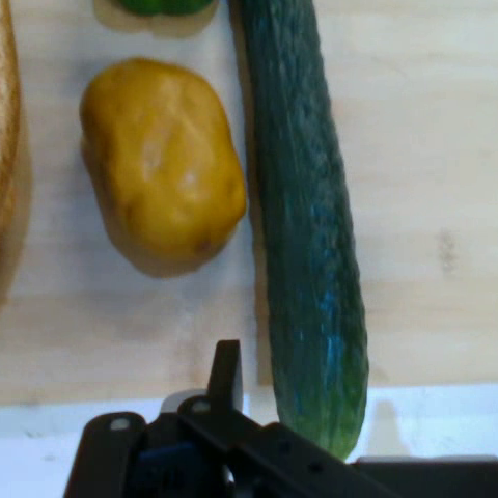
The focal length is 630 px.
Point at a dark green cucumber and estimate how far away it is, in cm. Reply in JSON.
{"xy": [314, 296], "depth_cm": 23.2}
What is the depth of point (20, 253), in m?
0.28
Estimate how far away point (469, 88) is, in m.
0.32
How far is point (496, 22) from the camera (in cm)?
33.2
